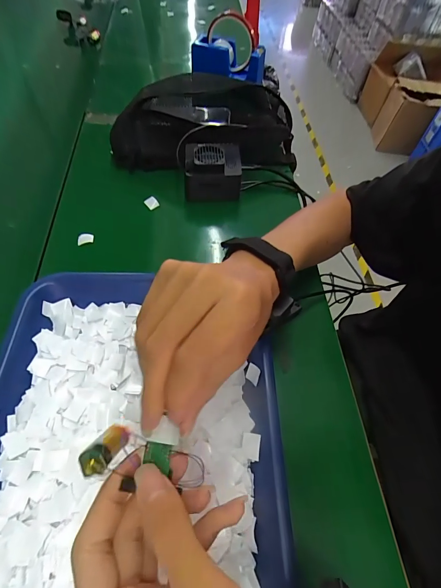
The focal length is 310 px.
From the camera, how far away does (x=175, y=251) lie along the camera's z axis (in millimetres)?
632

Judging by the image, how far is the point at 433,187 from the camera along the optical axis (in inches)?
10.99

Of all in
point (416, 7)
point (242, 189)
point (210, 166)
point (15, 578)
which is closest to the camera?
point (15, 578)

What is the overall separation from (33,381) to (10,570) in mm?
138

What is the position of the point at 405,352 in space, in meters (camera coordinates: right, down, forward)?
(0.203, 0.064, 0.345)

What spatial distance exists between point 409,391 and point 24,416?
15.05 inches

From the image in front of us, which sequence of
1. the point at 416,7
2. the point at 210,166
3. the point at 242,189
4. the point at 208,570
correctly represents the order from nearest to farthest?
the point at 208,570
the point at 210,166
the point at 242,189
the point at 416,7

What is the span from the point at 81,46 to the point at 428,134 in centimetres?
168.2

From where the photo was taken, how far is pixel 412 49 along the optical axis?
2.009m

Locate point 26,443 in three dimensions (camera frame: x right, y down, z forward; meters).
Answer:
(-0.165, 0.127, 0.267)

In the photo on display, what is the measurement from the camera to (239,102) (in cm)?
51.9

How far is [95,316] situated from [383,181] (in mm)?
338

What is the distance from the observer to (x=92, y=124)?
548 mm

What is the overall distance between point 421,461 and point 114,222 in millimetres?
549

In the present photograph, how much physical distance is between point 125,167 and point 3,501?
17.32 inches

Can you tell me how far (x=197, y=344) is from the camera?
6.49 inches

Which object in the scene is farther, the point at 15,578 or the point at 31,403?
the point at 31,403

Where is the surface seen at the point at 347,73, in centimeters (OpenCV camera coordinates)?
(92.1, -159.9, 227.8)

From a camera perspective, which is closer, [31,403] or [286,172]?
[31,403]

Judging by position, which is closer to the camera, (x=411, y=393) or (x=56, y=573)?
(x=56, y=573)

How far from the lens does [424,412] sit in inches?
12.97

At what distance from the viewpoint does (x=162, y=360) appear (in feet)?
0.542

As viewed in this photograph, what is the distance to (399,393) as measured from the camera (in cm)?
34.1
